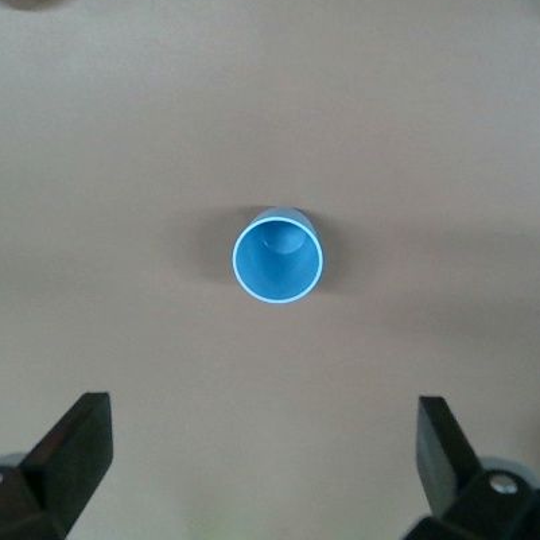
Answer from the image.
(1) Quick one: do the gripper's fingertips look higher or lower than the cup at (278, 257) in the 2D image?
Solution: The gripper's fingertips are lower in the 2D image.
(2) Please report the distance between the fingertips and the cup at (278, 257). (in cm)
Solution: My estimate: 38.0 cm.
